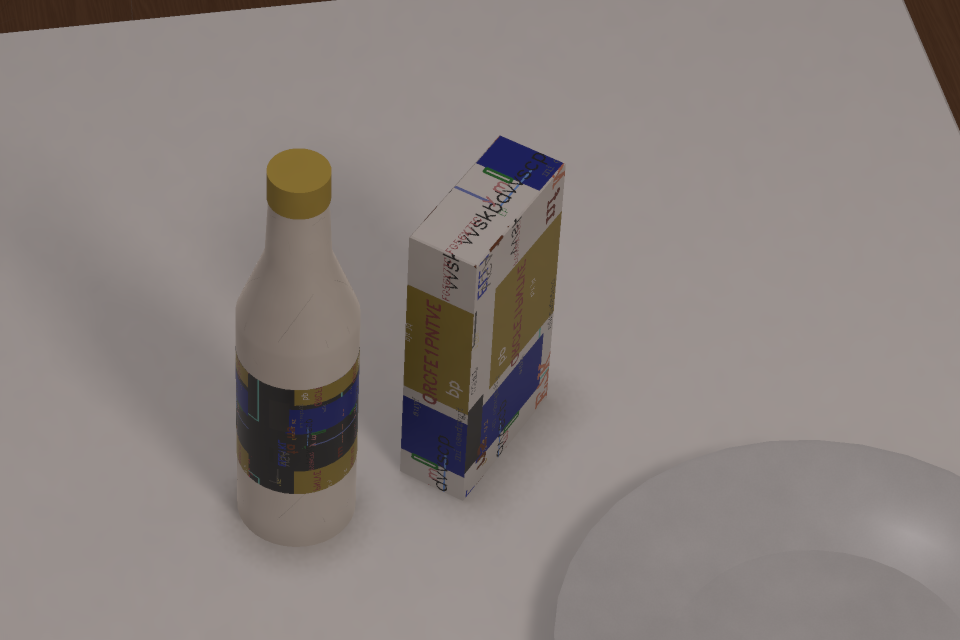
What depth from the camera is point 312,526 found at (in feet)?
5.817

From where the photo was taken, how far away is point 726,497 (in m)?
1.797

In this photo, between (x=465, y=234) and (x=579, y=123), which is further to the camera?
(x=579, y=123)

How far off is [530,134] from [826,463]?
300 mm

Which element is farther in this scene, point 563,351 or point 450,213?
point 563,351

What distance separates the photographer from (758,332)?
1.900 metres

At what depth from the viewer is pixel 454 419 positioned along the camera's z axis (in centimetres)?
176.9

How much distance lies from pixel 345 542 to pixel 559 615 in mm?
125

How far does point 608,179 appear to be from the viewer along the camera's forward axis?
197.8cm

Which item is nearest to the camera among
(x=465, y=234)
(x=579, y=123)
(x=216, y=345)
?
(x=465, y=234)

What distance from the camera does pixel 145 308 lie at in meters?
1.894

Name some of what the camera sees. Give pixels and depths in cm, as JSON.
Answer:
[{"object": "box", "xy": [480, 315], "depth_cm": 171.9}]

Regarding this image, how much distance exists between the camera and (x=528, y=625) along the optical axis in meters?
1.753

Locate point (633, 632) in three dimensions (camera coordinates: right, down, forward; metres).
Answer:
(0.075, 0.153, 1.741)

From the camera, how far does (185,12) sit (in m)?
3.492

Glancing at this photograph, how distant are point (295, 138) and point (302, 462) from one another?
0.306 metres

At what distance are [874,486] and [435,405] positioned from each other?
229 mm

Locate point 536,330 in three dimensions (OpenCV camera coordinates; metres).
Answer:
(0.029, 0.005, 1.802)
